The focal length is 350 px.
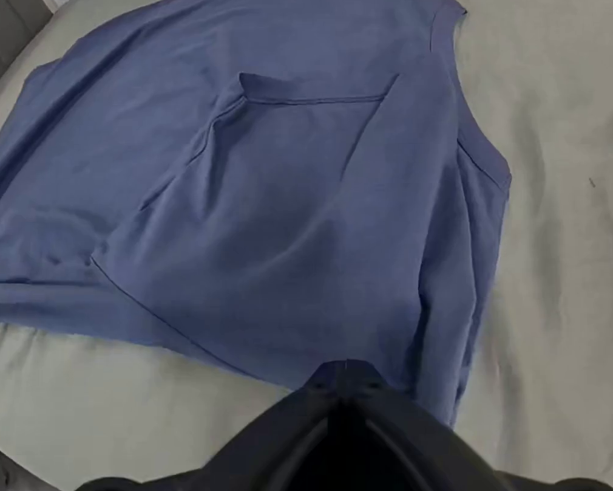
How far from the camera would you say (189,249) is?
18.9cm

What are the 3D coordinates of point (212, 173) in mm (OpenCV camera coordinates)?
(-59, -43, 205)

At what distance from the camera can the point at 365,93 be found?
207 mm

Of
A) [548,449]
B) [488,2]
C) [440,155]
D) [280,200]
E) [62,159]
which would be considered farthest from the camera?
[62,159]

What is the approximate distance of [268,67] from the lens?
25.0 centimetres

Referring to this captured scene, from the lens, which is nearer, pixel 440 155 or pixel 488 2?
pixel 440 155

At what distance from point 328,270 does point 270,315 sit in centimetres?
3.5

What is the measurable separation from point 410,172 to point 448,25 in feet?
0.525

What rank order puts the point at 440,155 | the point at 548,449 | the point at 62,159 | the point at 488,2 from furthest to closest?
the point at 62,159 → the point at 488,2 → the point at 440,155 → the point at 548,449

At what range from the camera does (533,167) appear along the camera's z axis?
0.161 m

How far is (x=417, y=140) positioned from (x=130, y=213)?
18.6 centimetres

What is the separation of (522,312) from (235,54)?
0.293 m

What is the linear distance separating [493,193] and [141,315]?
20.3cm

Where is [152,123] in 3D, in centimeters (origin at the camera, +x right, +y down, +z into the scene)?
(-13.2, -9.9, 26.2)

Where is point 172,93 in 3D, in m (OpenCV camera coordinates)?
(-0.121, -0.131, 0.273)

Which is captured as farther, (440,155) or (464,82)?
(464,82)

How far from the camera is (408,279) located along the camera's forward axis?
0.151 metres

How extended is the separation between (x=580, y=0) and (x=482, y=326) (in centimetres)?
35.3

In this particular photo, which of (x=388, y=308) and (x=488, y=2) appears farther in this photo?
(x=488, y=2)

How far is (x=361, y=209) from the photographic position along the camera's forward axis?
0.171m

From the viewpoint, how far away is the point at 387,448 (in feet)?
0.228

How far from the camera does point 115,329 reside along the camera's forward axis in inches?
7.31

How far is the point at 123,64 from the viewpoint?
0.339 meters
